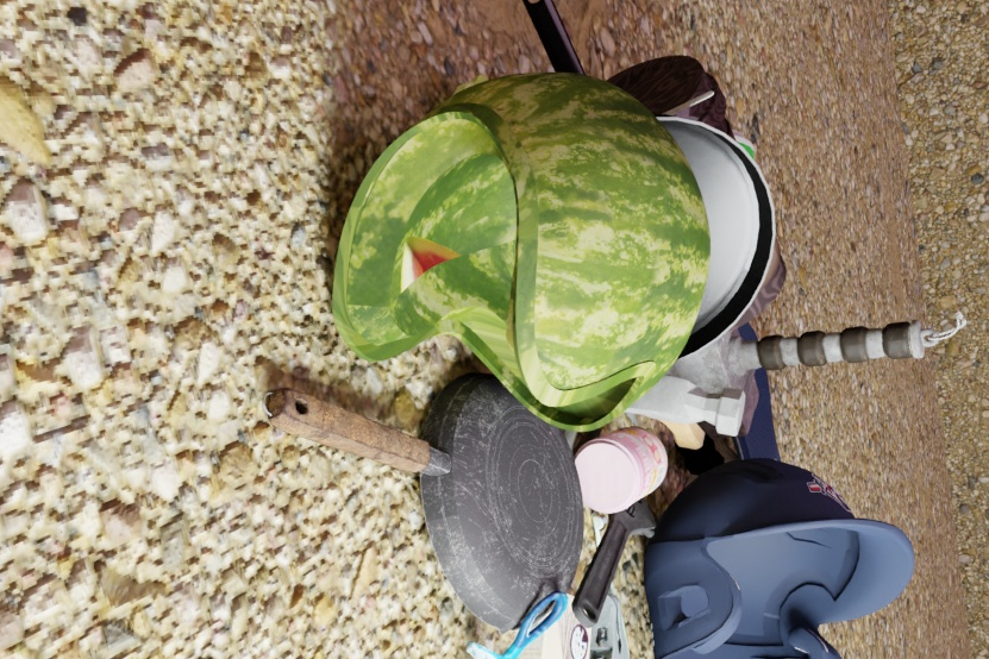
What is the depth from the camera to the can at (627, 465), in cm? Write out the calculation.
Edges: (574, 464), (668, 464)
Actual size across the line of sight ≈ 8.5 cm
Apparent size = 668 - 574 = 94 px
Focal length ≈ 1090 px
Depth = focal length · actual size / apparent size = 1090 · 8.5 / 94 = 98.6 cm
